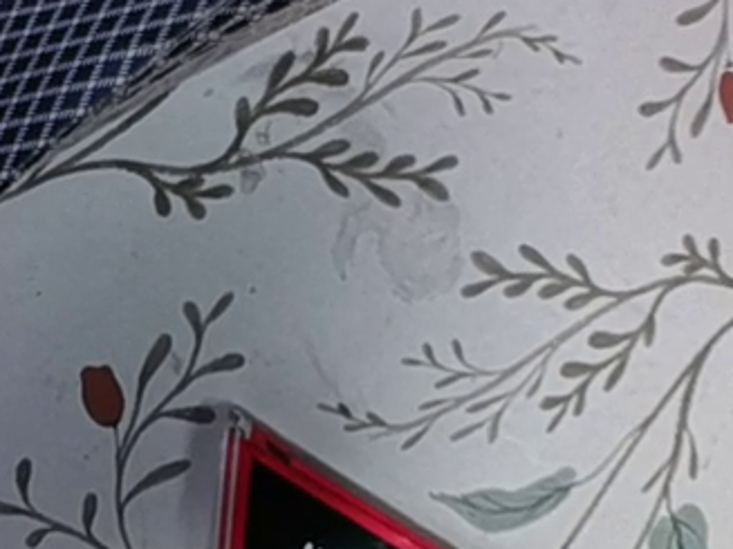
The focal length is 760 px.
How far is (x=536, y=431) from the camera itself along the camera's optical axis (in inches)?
5.49

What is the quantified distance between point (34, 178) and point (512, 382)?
92 millimetres

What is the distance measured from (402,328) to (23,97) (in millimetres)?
74

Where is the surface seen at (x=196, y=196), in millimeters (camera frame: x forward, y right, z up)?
(125, -28, 13)

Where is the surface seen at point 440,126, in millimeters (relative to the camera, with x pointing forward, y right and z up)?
(130, 13, 25)

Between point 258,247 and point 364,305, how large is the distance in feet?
0.068

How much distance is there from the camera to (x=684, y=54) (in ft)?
0.448

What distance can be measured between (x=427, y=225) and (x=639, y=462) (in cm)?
6.5

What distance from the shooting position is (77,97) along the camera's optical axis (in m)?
0.088

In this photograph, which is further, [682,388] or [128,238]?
[682,388]

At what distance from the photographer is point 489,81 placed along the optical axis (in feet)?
0.429

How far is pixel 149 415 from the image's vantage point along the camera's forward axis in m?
0.127

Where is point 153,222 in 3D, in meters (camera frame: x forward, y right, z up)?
(0.124, -0.036, 0.009)

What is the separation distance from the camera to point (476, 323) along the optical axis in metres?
0.135

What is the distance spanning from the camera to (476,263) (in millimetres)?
134

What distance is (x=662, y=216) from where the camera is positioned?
139 millimetres

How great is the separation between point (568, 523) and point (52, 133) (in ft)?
0.384

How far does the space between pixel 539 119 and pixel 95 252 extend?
8.1 centimetres

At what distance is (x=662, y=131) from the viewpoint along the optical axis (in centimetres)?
13.7
